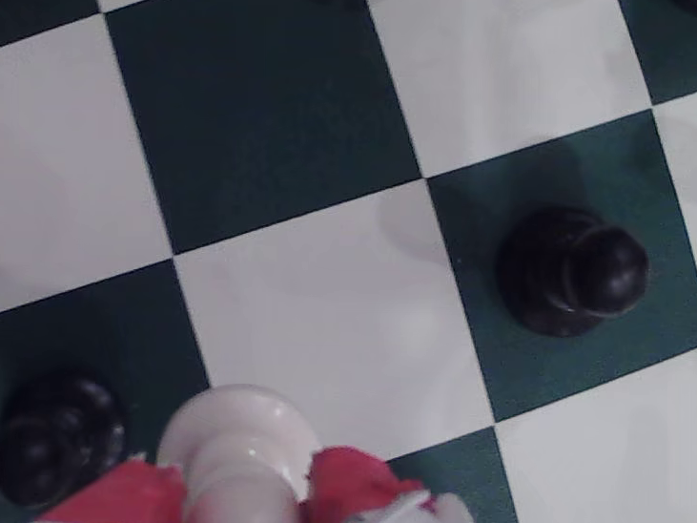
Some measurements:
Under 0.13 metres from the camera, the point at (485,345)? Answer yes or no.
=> No
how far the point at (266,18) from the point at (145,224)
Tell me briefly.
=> Close to 0.035 metres.
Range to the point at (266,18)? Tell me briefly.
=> That's 0.169 metres.
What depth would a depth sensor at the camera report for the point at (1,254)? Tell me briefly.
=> Maybe 0.166 metres.
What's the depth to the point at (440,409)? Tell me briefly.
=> Depth: 0.170 metres.
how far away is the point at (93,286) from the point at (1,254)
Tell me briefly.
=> About 0.015 metres.
